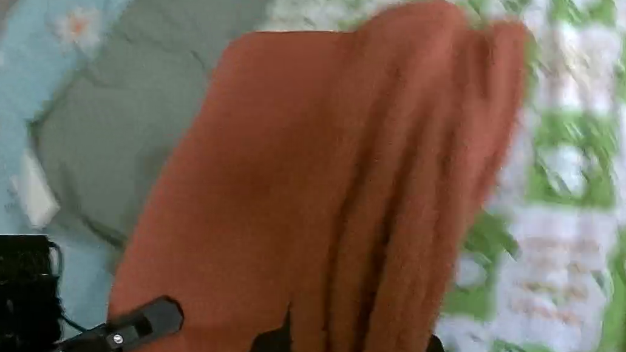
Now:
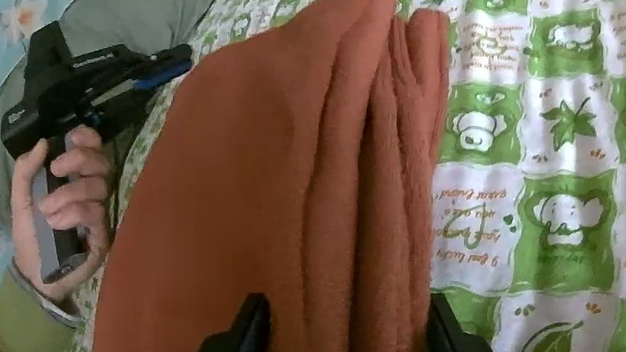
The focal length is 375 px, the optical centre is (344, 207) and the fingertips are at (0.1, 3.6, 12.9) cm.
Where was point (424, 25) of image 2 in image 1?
[499, 39]
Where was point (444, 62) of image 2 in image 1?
[520, 82]
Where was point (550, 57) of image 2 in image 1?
out of view
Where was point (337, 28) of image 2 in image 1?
[408, 39]
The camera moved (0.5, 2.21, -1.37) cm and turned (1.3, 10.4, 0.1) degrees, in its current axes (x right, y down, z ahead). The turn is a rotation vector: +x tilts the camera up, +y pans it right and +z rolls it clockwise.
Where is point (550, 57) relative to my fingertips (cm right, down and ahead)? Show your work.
In image 1: out of view, so can't triangulate
Depth ≈ 15.1 cm
Right of the camera ≈ 10.0 cm
Down from the camera ≈ -7.3 cm
From the fingertips = (right, down, depth) − fingertips = (10.0, -7.3, 15.1) − (0.1, 3.6, 12.9) = (9.9, -10.9, 2.2) cm
If I closed now, would that point be between the fingertips? no
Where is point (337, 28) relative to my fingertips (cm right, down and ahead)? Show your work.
In image 1: (408, 39)
Lens distortion: too large to triangulate
Depth ≈ 14.9 cm
Right of the camera ≈ -0.3 cm
Down from the camera ≈ -7.7 cm
From the fingertips = (right, down, depth) − fingertips = (-0.3, -7.7, 14.9) − (0.1, 3.6, 12.9) = (-0.4, -11.3, 2.0) cm
If I closed now, would that point be between the fingertips? no
